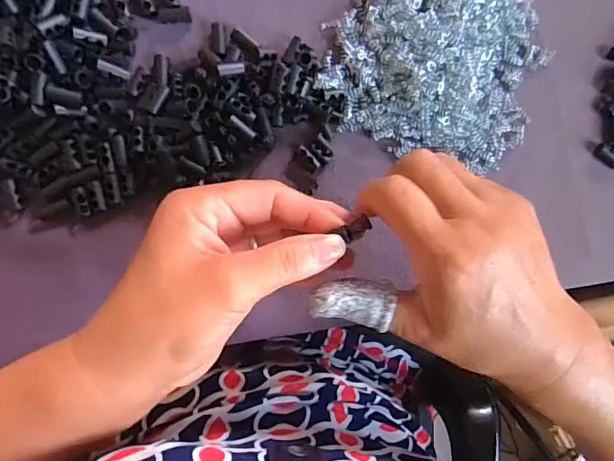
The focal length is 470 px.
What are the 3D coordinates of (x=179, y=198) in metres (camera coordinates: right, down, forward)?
(-0.057, -0.014, 0.222)

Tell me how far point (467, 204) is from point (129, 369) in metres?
0.163

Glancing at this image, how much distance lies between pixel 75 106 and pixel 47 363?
0.161m

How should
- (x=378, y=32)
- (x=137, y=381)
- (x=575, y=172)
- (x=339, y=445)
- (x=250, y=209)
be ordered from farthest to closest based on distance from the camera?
(x=575, y=172)
(x=378, y=32)
(x=339, y=445)
(x=250, y=209)
(x=137, y=381)

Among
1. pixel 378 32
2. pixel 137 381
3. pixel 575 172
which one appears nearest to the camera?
pixel 137 381

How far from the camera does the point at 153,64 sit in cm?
30.4

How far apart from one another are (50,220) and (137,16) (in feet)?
0.437

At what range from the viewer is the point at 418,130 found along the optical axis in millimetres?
309

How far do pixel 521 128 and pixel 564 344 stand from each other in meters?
0.163

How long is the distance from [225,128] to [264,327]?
0.139 metres

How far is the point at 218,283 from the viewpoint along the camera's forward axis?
0.648ft

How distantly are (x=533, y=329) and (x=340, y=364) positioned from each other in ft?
0.694

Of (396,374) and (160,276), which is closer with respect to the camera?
(160,276)

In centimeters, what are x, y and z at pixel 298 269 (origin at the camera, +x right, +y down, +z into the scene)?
(-0.3, 1.8, 21.3)

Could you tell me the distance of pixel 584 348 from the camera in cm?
22.2

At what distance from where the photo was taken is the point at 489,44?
1.011ft

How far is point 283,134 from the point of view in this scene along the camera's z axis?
1.037 ft

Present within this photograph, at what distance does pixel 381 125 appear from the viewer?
31.0cm

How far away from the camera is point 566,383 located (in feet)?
0.721

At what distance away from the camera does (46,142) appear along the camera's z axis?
0.296 metres

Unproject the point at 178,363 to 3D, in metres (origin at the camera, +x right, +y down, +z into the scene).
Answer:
(-0.054, 0.057, 0.201)

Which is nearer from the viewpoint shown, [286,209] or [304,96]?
[286,209]

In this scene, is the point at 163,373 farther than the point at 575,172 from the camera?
No
